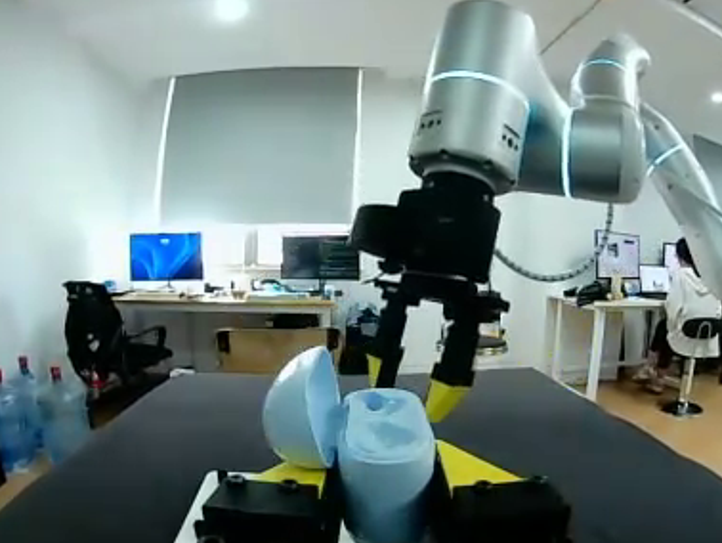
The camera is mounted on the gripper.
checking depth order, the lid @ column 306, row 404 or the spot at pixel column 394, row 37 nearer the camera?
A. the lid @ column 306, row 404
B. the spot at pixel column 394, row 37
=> A
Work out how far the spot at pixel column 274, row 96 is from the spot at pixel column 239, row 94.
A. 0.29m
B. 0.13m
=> A
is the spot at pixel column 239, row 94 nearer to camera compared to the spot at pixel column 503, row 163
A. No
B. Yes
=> A
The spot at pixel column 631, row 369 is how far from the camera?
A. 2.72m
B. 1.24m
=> A
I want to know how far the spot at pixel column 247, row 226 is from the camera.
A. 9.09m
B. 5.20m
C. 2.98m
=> C
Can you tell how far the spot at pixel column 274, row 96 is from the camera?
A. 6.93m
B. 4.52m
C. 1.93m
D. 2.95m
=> D
